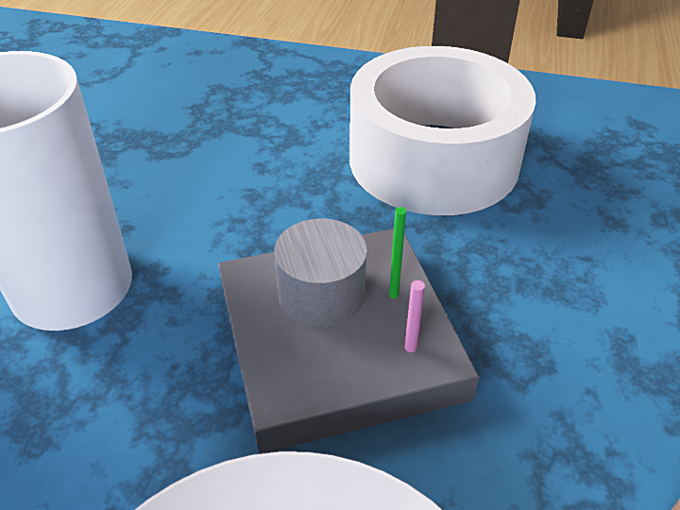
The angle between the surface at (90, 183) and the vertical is 1 degree.
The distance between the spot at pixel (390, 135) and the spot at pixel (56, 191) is 16.5cm.
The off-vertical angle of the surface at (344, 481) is 10 degrees.
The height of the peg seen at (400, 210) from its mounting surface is 5.0cm.
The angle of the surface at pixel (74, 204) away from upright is 1 degree.
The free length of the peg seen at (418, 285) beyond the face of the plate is 3.9cm.
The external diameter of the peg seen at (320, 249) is 4.0cm.
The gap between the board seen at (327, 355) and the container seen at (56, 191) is 4.6cm.
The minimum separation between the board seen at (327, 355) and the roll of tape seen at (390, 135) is 3.3cm.
